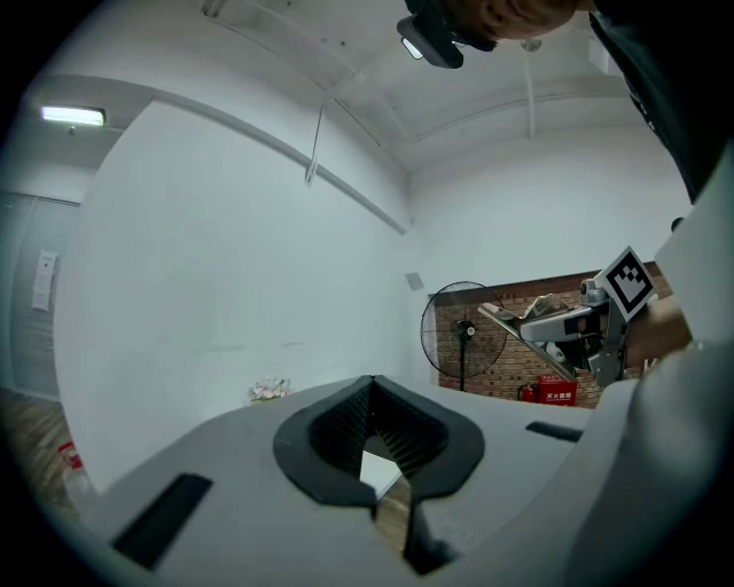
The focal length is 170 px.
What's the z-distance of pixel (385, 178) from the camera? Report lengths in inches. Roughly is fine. 68 in
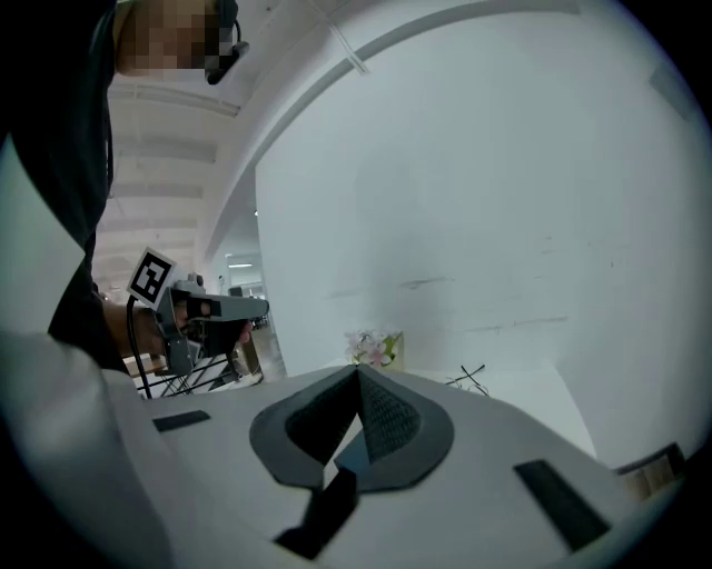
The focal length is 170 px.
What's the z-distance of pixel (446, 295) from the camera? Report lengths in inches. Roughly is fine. 18 in
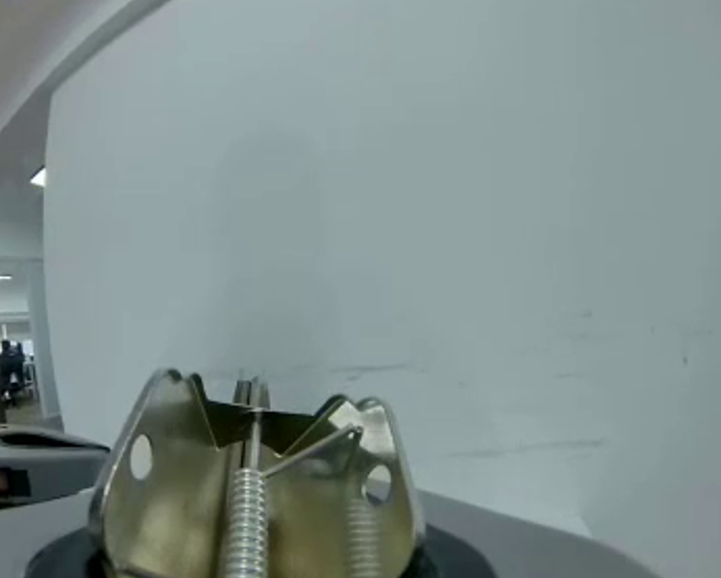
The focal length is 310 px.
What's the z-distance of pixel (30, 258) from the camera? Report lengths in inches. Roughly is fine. 109 in
